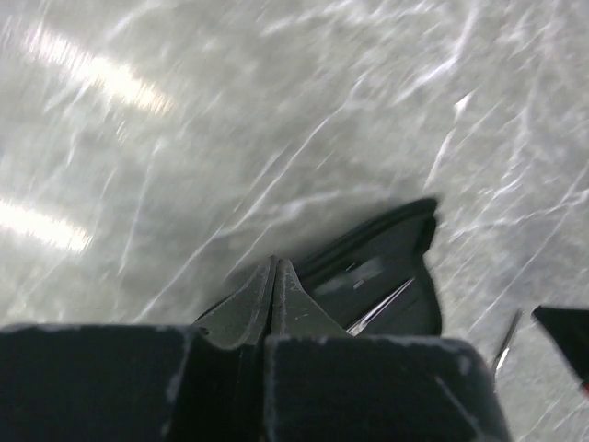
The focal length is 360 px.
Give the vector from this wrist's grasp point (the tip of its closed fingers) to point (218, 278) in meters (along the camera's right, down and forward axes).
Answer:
(-0.052, 0.025, 0.130)

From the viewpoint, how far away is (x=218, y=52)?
247mm

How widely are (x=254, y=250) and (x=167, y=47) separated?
0.15m

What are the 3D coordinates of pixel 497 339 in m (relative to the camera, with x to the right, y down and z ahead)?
(0.242, 0.138, 0.424)

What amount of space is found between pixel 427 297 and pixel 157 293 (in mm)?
256

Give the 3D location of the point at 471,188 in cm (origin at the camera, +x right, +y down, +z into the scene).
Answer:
(18.0, -3.5, 36.1)

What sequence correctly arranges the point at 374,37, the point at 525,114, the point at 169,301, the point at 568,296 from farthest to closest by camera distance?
the point at 568,296, the point at 525,114, the point at 374,37, the point at 169,301

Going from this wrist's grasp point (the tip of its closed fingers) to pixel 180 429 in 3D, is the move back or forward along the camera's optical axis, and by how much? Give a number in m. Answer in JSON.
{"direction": "back", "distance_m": 0.114}

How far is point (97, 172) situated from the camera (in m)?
0.23

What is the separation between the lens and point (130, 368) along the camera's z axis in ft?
0.10

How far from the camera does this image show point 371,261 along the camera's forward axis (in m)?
0.32

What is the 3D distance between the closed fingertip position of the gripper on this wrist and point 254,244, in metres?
0.14

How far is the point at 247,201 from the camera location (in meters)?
0.28

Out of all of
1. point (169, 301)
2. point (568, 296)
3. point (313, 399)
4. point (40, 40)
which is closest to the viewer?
point (313, 399)

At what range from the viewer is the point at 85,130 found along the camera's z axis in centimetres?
22.7

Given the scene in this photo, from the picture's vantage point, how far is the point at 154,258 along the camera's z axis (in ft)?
0.85

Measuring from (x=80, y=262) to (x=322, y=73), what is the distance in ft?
0.73

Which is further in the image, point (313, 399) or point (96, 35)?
point (96, 35)

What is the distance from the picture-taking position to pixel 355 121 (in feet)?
0.97

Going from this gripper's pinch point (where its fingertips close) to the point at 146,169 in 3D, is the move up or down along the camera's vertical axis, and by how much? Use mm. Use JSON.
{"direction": "up", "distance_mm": 54}

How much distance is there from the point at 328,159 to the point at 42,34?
20.4cm

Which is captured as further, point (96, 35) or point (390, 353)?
point (96, 35)

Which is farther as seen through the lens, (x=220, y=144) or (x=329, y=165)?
(x=329, y=165)

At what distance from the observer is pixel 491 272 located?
15.60 inches

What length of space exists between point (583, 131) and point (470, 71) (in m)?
0.19

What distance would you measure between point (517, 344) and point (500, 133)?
0.26 m

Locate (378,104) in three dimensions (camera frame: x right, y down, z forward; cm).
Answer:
(7.2, -10.0, 30.2)
